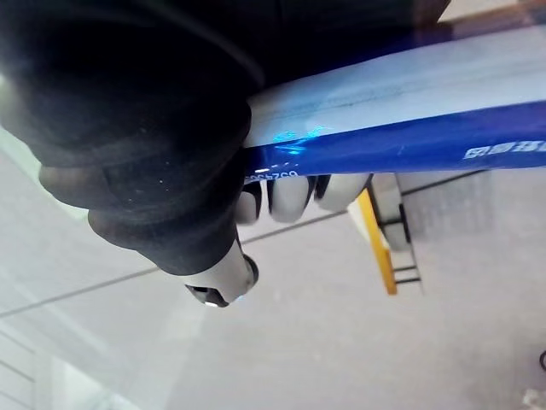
- Is the spot at (460, 284) more than 90 cm from where the picture was taken?
Options: Yes | No
- No
- How do the spot at (444, 207) and the spot at (421, 49) compare, which is closer to the camera?
Options: the spot at (421, 49) | the spot at (444, 207)
- the spot at (421, 49)
- Estimate how far from the lens the spot at (115, 209) is.
Options: 4 cm | 1 cm | 6 cm | 2 cm
- 6 cm
- Find the distance between the spot at (519, 373) and the camera.
Options: 37 cm | 70 cm | 134 cm | 256 cm
- 70 cm
